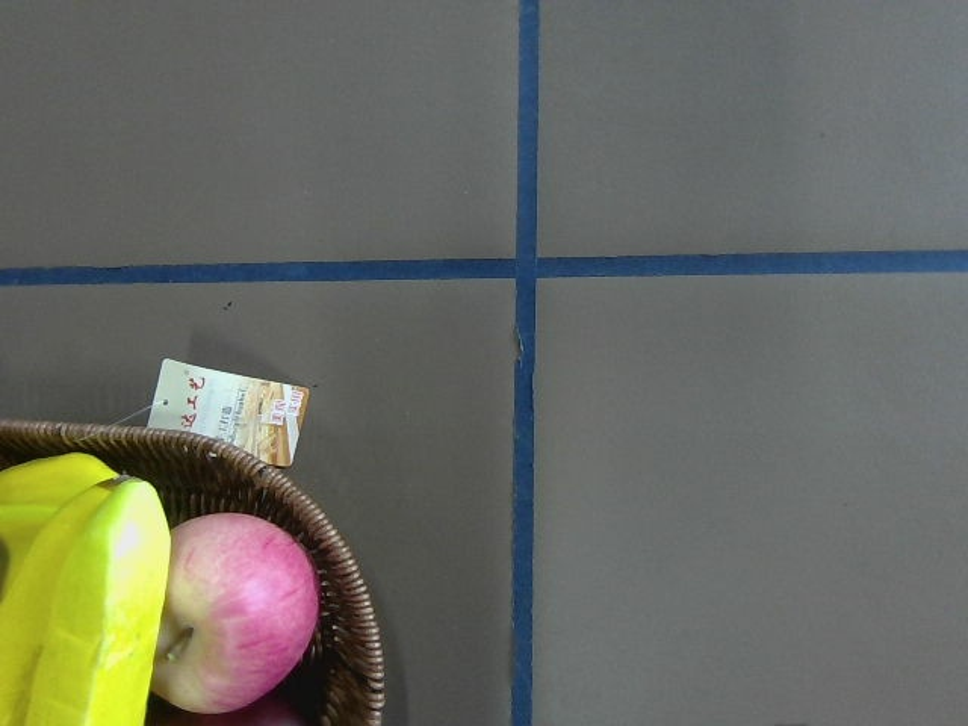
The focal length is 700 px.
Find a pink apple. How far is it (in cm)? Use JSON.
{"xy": [233, 614], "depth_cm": 28.1}
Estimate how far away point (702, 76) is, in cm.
33.9
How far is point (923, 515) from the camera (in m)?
0.32
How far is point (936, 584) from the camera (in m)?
0.32
